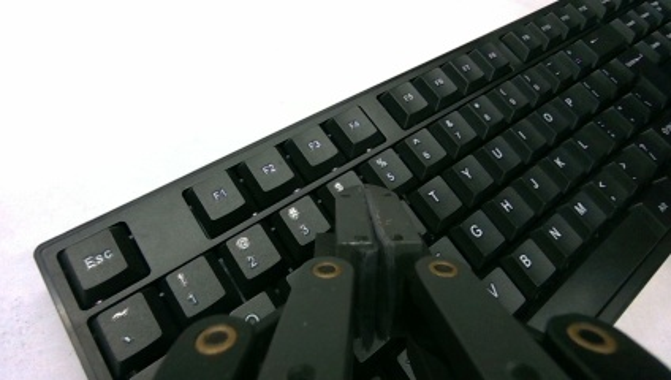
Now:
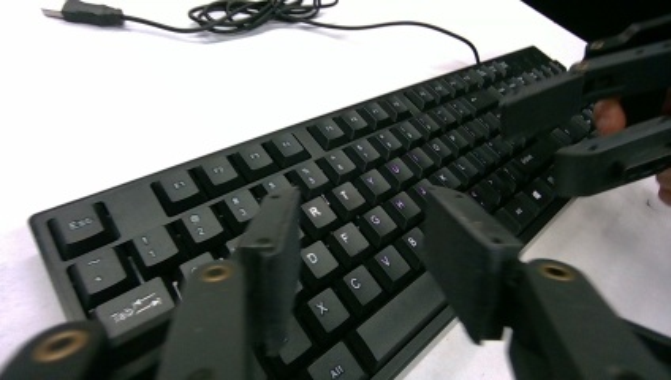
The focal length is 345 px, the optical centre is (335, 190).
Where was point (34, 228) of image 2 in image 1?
[42, 264]
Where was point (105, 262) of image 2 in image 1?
[134, 313]
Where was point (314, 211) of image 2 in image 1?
hidden
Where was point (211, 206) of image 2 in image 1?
[263, 223]
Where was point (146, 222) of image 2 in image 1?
[181, 250]
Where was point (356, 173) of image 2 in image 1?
[447, 162]
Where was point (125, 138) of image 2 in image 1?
[147, 118]
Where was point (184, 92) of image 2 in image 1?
[214, 48]
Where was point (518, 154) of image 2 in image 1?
[657, 118]
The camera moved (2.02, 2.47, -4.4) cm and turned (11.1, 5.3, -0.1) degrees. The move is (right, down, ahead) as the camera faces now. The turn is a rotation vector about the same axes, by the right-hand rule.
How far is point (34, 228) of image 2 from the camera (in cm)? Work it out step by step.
Same point in image 1: (42, 264)
Lens distortion: small
Corrected for the turn = (42, 264) rotated by (-11.1, -5.3, 0.1) degrees = (-41, 348)
Shift in y = 348 - 228 = 120 px
Pixels from centre = 348 - 190 = 158 px
Depth = (focal length * move down - pixels from centre * move ahead) / shift = (345 * 2.47 - 158 * (-4.4)) / 120 = (852.15 - (-695.2)) / 120 = 1547.35 / 120 = 12.9 cm
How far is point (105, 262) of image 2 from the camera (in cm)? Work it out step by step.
Same point in image 1: (134, 313)
Lens distortion: small
Corrected for the turn = (134, 313) rotated by (-11.1, -5.3, 0.1) degrees = (65, 406)
Shift in y = 406 - 262 = 144 px
Pixels from centre = 406 - 190 = 216 px
Depth = (focal length * move down - pixels from centre * move ahead) / shift = (345 * 2.47 - 216 * (-4.4)) / 144 = (852.15 - (-950.4)) / 144 = 1802.55 / 144 = 12.5 cm
